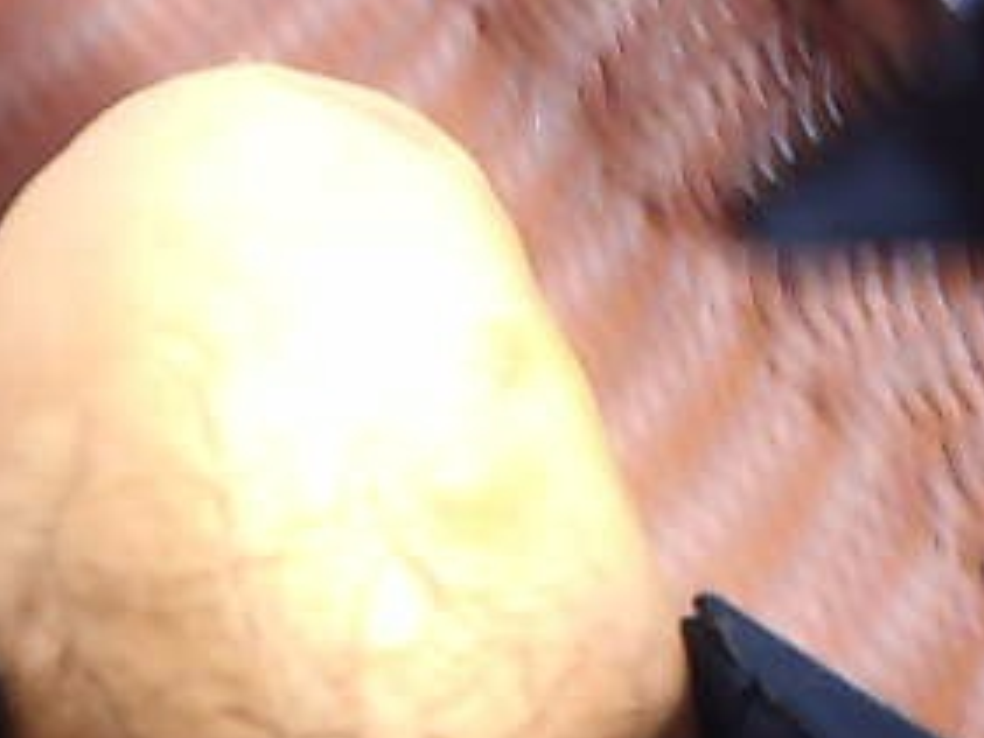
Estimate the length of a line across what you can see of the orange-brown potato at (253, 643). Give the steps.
True size: about 5.6 cm
Edge pixels: (8, 719), (637, 526)
Size in pixels = sqrt((637 - 8)^2 + (719 - 526)^2) = 658 px
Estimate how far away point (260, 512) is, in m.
0.120
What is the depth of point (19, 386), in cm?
13.0
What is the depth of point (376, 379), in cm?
12.4
